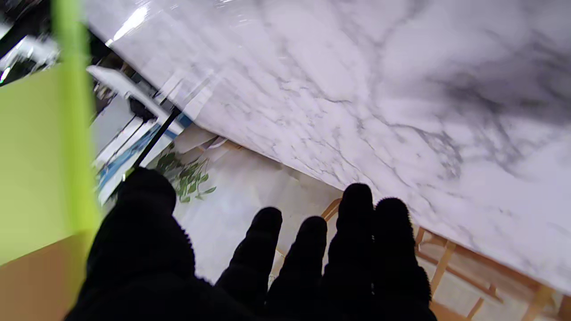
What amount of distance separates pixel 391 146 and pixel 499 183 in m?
0.090

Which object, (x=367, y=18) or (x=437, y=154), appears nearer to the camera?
(x=367, y=18)

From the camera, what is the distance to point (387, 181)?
12.60 inches

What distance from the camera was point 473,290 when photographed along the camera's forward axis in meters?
0.410

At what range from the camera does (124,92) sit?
1.617m

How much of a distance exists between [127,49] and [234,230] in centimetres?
55.1

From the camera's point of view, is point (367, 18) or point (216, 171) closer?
point (367, 18)

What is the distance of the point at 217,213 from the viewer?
68.9cm

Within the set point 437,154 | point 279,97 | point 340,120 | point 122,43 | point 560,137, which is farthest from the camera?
point 122,43

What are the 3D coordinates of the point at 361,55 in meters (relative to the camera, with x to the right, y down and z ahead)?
(0.057, -0.082, 0.172)

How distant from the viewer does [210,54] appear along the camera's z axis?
0.330 metres

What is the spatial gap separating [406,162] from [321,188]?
1.235 ft

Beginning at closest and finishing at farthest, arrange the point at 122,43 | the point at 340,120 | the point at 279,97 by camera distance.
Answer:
1. the point at 340,120
2. the point at 279,97
3. the point at 122,43

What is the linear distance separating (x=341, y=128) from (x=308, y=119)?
5.1 cm

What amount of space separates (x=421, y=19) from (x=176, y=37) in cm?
34.4

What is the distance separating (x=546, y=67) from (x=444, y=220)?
0.805ft

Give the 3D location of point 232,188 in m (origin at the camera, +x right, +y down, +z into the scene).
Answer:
(-0.138, 0.051, 0.701)

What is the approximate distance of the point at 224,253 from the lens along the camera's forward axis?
64.2cm

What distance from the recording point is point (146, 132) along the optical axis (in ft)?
8.720

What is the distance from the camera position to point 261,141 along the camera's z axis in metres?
0.568

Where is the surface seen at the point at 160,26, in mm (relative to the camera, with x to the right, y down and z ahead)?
(-176, -213, 357)

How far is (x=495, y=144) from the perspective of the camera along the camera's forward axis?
164 mm

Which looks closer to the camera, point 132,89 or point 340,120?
point 340,120
